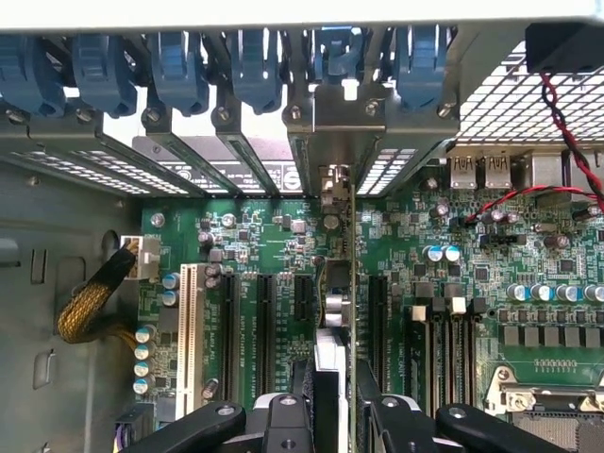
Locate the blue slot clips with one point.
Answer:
(180, 70)

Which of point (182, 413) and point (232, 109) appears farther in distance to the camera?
point (182, 413)

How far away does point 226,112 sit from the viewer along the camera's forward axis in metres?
0.104

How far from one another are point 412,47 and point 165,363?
0.199m

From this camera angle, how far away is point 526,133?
0.525 feet

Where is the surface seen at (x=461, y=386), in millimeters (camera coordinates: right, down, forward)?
(87, 84, 199)

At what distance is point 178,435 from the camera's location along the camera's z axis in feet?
0.295

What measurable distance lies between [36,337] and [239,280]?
97 millimetres

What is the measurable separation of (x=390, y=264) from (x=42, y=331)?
168 mm

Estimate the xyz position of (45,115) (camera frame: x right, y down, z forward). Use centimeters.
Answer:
(-7.2, -3.2, 10.3)

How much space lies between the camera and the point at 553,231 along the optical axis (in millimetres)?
204

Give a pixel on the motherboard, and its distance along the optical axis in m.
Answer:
[264, 244], 0.213 m

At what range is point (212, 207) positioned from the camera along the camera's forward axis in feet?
0.709

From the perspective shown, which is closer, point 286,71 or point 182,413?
point 286,71

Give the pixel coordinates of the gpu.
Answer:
[342, 311]

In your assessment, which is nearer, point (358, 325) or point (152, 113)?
point (152, 113)

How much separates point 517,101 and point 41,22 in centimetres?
13.7

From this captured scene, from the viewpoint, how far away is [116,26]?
6.4 centimetres

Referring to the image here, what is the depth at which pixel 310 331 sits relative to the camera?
0.682 ft

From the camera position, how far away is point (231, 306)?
0.688ft
